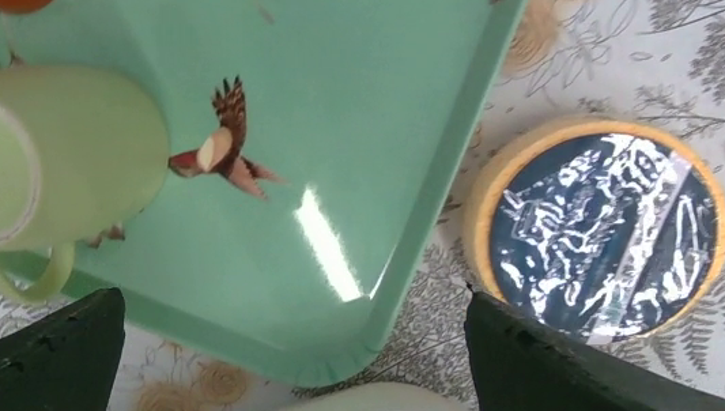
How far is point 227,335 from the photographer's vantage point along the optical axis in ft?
1.024

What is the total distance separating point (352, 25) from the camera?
285mm

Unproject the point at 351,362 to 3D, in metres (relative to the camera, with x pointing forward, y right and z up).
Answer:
(0.303, -0.006, -0.082)

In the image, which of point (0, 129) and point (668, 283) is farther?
point (668, 283)

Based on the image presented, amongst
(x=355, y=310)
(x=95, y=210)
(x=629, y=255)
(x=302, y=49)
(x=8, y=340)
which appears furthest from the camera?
(x=355, y=310)

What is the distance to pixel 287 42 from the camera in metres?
0.286

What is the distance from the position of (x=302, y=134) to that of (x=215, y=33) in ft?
0.215

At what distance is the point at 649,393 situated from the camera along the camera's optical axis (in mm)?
85

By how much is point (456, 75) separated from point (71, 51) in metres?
0.195

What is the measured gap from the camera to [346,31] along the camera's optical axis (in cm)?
28.5

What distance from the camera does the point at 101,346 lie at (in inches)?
4.90

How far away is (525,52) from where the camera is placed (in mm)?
290

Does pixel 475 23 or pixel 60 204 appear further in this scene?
pixel 475 23

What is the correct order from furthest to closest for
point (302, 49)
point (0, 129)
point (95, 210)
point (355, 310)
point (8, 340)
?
point (355, 310), point (302, 49), point (95, 210), point (0, 129), point (8, 340)

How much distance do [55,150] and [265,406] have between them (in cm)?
19.0

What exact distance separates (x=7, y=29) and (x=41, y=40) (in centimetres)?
1.9

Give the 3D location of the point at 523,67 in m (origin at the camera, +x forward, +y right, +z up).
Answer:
(0.291, 0.075, 0.066)

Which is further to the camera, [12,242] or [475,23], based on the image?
[475,23]

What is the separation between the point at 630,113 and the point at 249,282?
206 mm

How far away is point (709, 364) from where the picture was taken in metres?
0.315

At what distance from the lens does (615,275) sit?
26.8cm

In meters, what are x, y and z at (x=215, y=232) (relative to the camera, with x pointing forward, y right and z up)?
(0.304, -0.079, -0.014)

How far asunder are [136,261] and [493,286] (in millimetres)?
186
